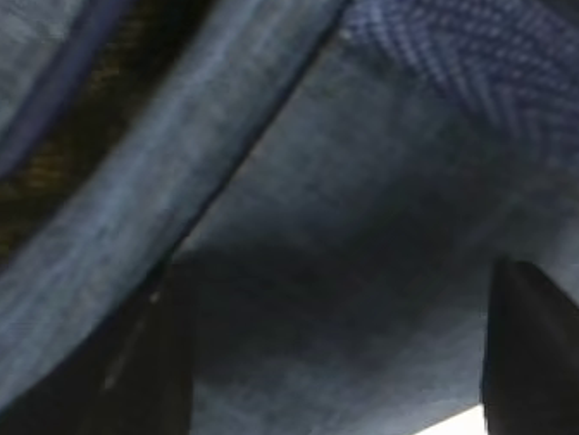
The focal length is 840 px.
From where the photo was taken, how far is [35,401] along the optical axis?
0.087 metres

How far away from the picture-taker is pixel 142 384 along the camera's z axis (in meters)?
0.097

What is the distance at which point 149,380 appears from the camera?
0.100 metres

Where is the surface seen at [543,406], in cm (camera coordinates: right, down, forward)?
(2.8, 2.1, 9.4)

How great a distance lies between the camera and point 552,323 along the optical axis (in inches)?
3.83

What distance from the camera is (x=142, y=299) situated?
0.349 feet

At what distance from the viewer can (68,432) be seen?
0.081 metres

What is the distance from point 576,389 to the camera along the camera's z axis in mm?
86

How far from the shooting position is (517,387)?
104mm

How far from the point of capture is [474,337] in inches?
5.88
